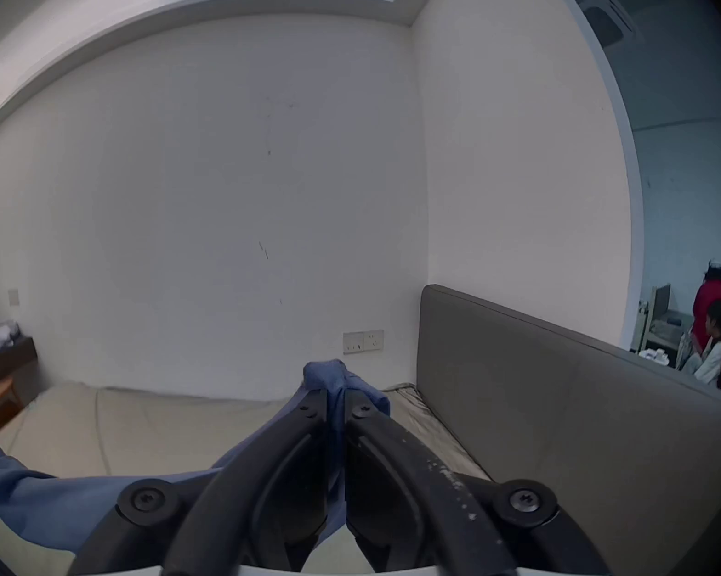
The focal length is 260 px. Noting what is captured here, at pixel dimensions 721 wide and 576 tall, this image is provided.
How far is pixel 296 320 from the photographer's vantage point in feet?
3.37

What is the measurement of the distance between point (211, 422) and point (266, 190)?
0.94 meters

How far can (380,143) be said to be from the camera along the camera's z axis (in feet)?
3.21

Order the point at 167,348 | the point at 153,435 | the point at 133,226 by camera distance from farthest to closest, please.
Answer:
the point at 167,348, the point at 133,226, the point at 153,435

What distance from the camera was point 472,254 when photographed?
0.81 meters

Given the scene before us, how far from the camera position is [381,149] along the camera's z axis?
0.99 meters

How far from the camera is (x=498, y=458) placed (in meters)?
0.55

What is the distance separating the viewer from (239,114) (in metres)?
0.82

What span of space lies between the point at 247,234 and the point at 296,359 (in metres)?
0.55

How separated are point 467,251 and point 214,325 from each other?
1.01 meters

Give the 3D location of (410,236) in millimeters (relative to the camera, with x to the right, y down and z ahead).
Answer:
(213, -218, 1076)

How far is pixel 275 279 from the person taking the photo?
98.0 centimetres

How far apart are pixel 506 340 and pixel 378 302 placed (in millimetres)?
594

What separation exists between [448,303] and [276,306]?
0.65m

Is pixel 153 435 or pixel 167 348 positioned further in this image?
pixel 167 348

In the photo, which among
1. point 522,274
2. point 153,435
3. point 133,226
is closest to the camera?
point 522,274

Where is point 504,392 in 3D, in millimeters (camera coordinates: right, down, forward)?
(370, 266, 572)

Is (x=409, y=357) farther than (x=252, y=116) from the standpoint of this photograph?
Yes

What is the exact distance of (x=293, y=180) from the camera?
0.93 meters

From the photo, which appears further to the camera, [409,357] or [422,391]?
[409,357]

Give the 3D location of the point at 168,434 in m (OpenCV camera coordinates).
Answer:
(-0.704, 0.564, 0.697)

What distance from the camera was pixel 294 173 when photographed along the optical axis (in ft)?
3.04

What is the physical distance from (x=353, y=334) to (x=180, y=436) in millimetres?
818
